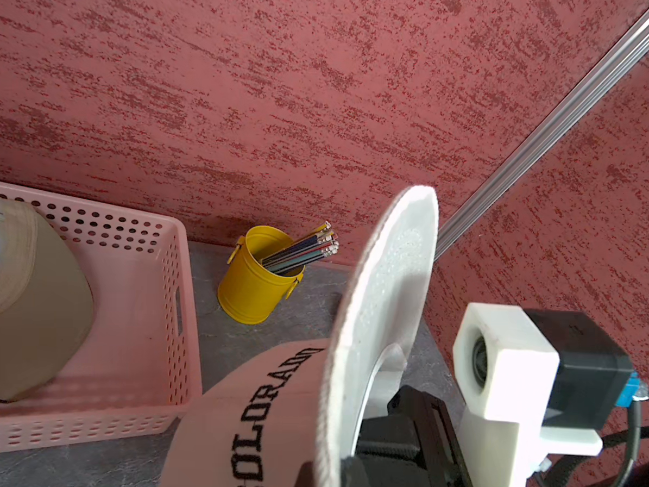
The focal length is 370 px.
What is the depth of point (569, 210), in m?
0.683
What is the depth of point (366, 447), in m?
0.160
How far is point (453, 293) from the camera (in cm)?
86.0
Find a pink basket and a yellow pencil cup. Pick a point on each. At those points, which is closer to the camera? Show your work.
Pink basket: at (126, 384), depth: about 42.3 cm
Yellow pencil cup: at (253, 288), depth: about 52.1 cm
Comparison: 42.3 < 52.1
Closer: pink basket
